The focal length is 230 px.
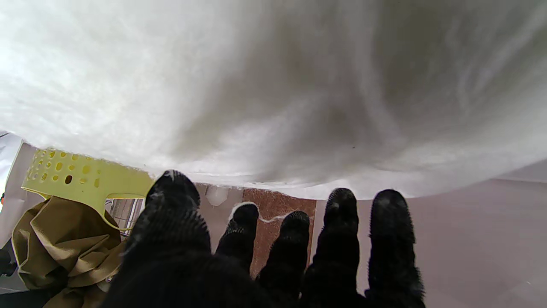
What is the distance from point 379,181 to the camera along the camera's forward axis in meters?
0.147

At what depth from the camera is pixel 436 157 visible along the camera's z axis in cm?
11.3

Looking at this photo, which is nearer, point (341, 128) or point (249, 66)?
point (249, 66)

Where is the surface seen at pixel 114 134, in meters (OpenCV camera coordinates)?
(-0.069, -0.013, 0.105)

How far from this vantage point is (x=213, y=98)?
0.080 m

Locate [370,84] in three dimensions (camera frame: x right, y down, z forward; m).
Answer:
(0.032, -0.024, 0.072)

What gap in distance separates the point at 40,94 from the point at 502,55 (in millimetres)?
142

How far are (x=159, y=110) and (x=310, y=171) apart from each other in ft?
0.284

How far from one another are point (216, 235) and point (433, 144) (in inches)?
19.36

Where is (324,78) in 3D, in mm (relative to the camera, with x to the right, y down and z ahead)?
(17, -25, 70)

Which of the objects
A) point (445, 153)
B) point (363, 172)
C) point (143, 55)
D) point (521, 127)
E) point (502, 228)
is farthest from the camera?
point (502, 228)

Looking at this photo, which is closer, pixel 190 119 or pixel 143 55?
pixel 143 55

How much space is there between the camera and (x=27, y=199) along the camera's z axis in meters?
0.770

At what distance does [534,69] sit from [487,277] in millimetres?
448

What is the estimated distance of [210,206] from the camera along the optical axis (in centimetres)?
54.3

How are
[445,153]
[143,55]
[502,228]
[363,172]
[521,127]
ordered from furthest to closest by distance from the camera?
[502,228] → [363,172] → [445,153] → [521,127] → [143,55]

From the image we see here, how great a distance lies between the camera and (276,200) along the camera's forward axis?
49.5 centimetres

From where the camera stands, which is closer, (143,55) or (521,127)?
(143,55)

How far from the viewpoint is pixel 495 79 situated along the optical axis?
6.8cm

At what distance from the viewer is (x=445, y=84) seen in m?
0.070

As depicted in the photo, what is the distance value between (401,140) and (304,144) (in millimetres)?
41

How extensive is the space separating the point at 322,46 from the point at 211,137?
6.2cm

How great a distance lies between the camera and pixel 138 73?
7.0 cm
